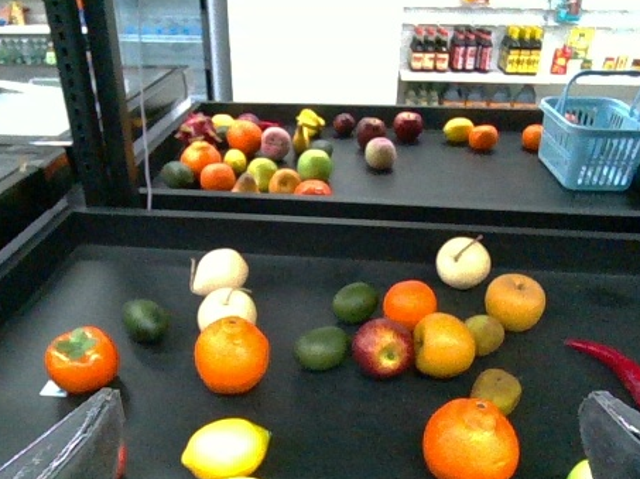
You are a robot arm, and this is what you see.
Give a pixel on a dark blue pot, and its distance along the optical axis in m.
dark blue pot not found
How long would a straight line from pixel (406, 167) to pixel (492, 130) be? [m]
about 0.32 m
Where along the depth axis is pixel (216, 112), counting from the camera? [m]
about 1.94 m
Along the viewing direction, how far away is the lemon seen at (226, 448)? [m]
about 0.57 m
